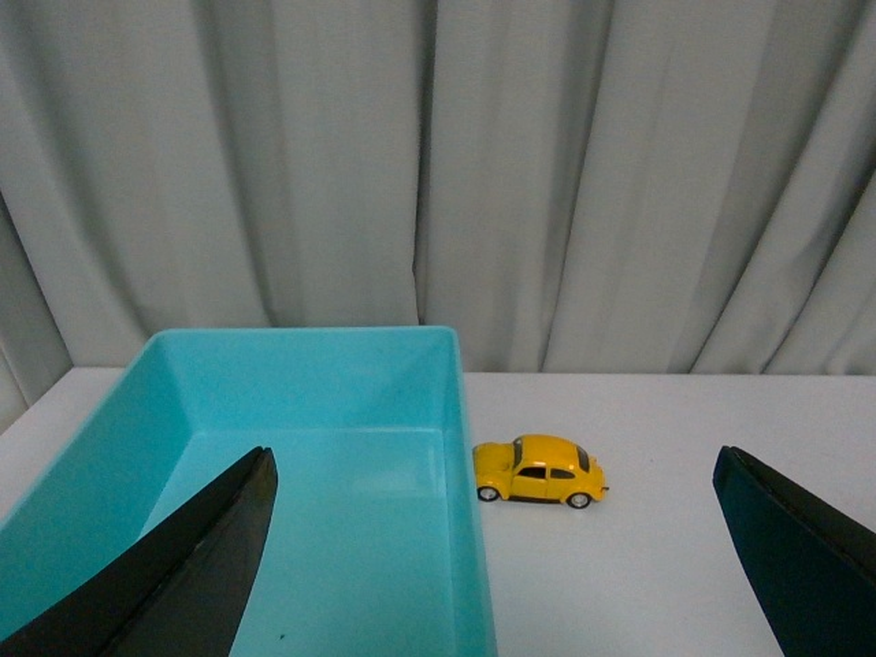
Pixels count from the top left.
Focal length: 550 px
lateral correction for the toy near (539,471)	right
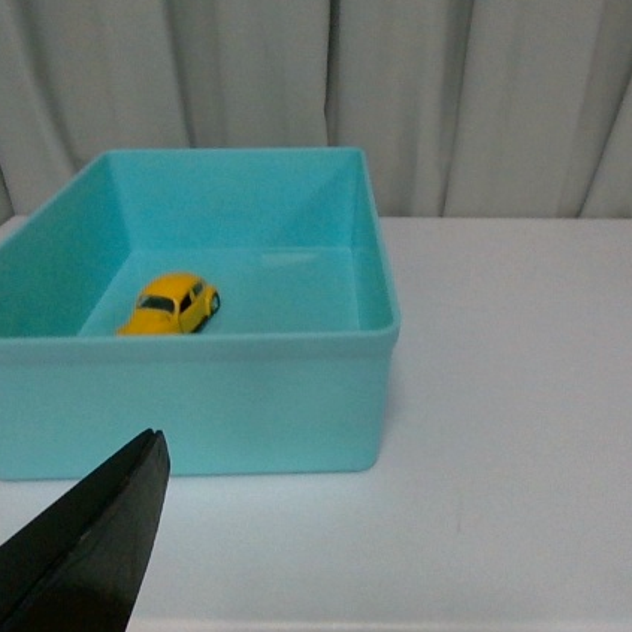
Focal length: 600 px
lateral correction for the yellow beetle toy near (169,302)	left
